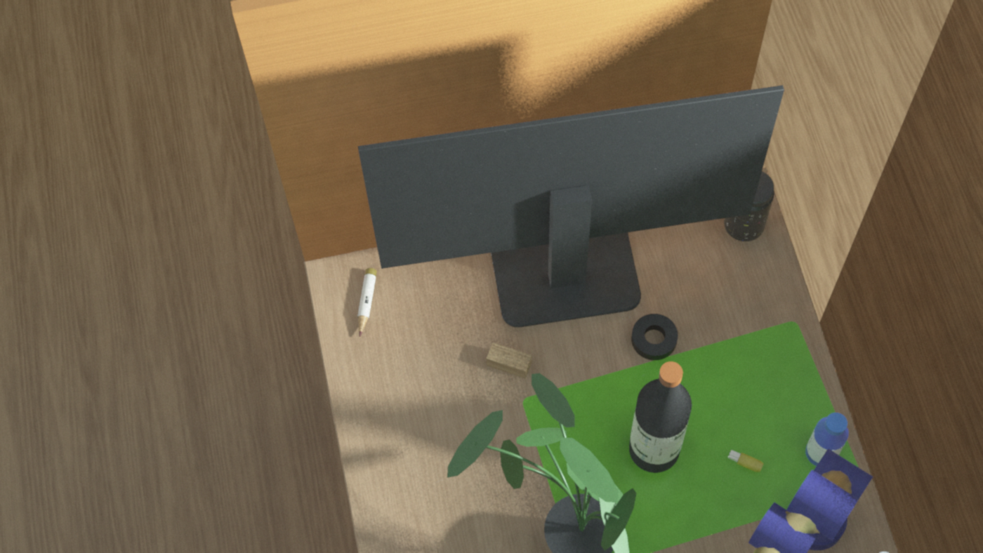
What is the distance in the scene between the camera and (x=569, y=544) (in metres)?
2.150

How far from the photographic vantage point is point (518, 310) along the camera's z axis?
240.1 centimetres

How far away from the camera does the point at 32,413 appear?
3334 millimetres

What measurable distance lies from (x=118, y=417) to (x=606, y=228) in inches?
57.13

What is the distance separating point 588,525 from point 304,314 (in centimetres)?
140.1

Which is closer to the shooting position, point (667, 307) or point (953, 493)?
point (667, 307)

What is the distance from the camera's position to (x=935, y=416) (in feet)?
8.642

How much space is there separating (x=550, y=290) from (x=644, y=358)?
18.0 centimetres

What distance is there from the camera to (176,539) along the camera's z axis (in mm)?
3206

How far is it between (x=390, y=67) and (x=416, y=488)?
2.039 ft

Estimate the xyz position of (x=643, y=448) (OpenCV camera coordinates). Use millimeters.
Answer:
(218, 246, 2216)

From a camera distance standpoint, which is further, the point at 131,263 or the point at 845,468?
the point at 131,263

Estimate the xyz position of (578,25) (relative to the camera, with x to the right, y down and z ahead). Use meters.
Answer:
(0.127, -0.369, 2.274)

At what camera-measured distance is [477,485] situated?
7.510 feet

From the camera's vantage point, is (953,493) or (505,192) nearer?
(505,192)

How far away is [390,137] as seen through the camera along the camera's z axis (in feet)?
7.994

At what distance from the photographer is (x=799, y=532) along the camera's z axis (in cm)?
198.4
